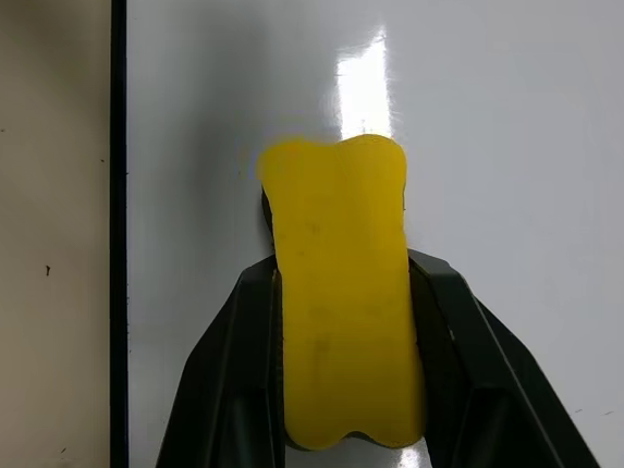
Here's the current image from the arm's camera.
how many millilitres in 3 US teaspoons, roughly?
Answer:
3 US teaspoons is about 14.8 millilitres.
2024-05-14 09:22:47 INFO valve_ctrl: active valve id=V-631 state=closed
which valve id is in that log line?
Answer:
The valve id is V-631.
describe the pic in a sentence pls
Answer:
A close-up view of a yellow block-like object with wavy ends between two black gripper fingers, above a shiny pale grey surface with a dark strip and a beige area on the left.
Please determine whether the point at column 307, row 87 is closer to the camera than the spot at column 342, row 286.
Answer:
No.
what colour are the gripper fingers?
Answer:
The gripper fingers are black.
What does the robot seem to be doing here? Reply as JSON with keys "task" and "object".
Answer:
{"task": "gripping or positioned to grip an object over a glossy surface", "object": "yellow block-like item with wavy ends"}
